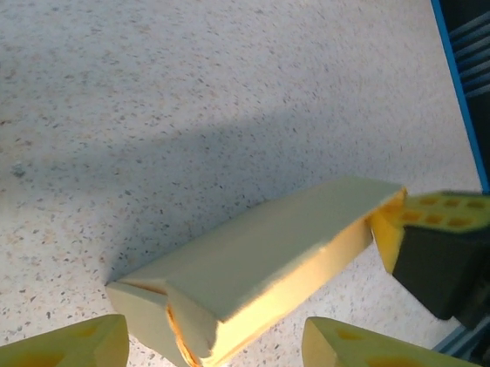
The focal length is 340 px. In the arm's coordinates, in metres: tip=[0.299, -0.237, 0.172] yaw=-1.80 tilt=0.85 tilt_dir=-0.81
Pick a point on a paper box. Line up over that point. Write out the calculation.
Paper box: pixel (263, 253)
Going straight down, the gripper lands at: (90, 301)
Offset right in the picture ≈ 0.050 m
Offset up in the picture ≈ 0.026 m
Picture right, in the arm's axes = (cos(yaw), sin(yaw)) = (cos(-1.80), sin(-1.80)) = (-0.227, -0.974)
Picture up, in the arm's axes = (-sin(yaw), cos(yaw)) = (0.974, -0.227)
Move = offset right × picture right + offset up × picture up = 0.050 × (-0.227, -0.974) + 0.026 × (0.974, -0.227) = (0.014, -0.055) m
Goal = tip + move = (0.299, -0.237) + (0.014, -0.055) = (0.313, -0.292) m
Distance to move = √(0.014² + (-0.055)²) = 0.057 m
Lined up before the move (within 0.02 m)? 0.057 ≥ 0.02, so no
